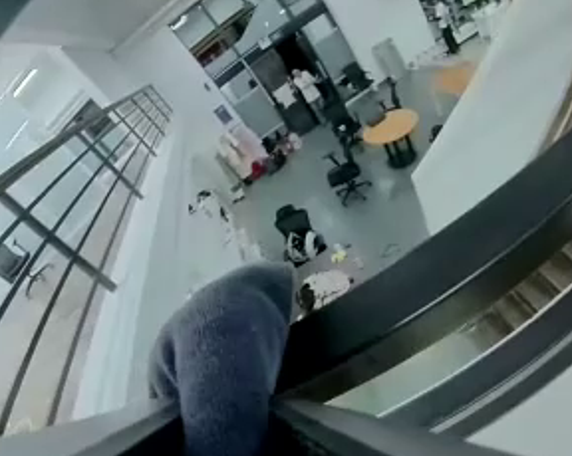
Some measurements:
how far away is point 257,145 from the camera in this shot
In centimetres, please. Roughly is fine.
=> 850
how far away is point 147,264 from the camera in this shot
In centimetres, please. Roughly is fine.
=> 168
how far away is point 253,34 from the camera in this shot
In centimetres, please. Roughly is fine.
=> 751
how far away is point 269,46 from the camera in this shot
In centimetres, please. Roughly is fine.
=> 772
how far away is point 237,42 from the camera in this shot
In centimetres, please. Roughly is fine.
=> 751
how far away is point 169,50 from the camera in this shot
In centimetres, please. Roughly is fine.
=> 690
